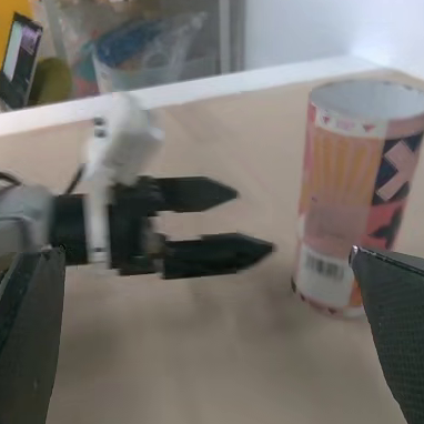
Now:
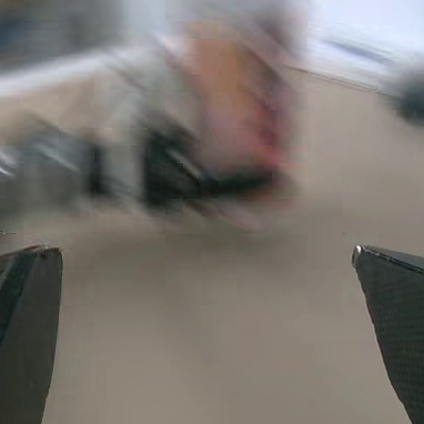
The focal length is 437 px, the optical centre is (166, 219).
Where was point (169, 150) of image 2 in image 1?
moved
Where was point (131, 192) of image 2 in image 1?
moved
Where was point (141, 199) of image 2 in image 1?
moved
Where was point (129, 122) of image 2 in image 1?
moved
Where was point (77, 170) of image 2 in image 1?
moved
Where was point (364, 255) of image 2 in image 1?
on the gripper
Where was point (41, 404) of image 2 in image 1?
on the gripper
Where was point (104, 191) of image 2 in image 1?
moved
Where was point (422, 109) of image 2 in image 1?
out of view
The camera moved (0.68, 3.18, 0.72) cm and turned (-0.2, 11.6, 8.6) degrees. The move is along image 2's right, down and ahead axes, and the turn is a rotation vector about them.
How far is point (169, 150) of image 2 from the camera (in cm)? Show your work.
In image 1: it moved, so can't triangulate
Depth ≈ 26.7 cm
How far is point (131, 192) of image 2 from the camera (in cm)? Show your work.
In image 1: it moved, so can't triangulate
Depth ≈ 28.0 cm
